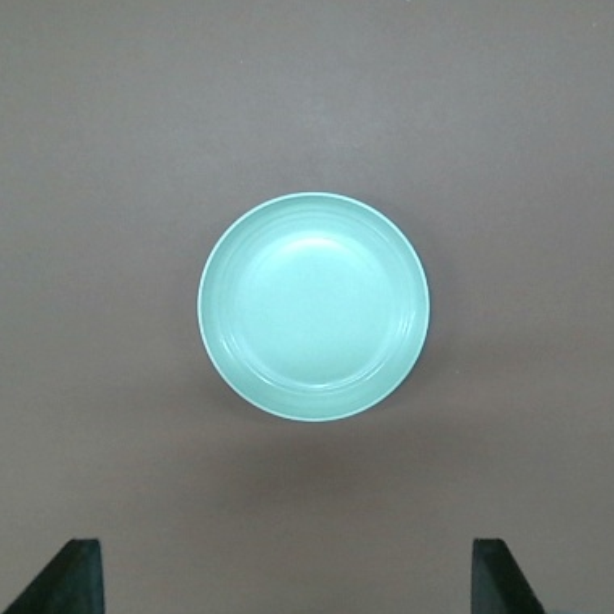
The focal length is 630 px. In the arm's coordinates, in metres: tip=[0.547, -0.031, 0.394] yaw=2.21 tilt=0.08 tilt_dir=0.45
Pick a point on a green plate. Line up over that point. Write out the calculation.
Green plate: pixel (314, 307)
Spot straight below the gripper: (323, 313)
Offset right in the image ≈ -0.008 m
Offset up in the image ≈ 0.006 m
Image right, in the arm's axes = (cos(yaw), sin(yaw)) = (cos(2.21), sin(2.21)) = (-0.597, 0.803)
Image up, in the arm's axes = (-sin(yaw), cos(yaw)) = (-0.803, -0.597)
Move = offset right × image right + offset up × image up = -0.008 × (-0.597, 0.803) + 0.006 × (-0.803, -0.597) = (0.000, -0.010) m
New position = tip + move = (0.547, -0.031) + (0.000, -0.010) = (0.547, -0.041) m
Length of the move = √(0.000² + (-0.010)²) = 0.010 m
Lined up to begin with (within 0.02 m)? 0.010 < 0.02, so yes
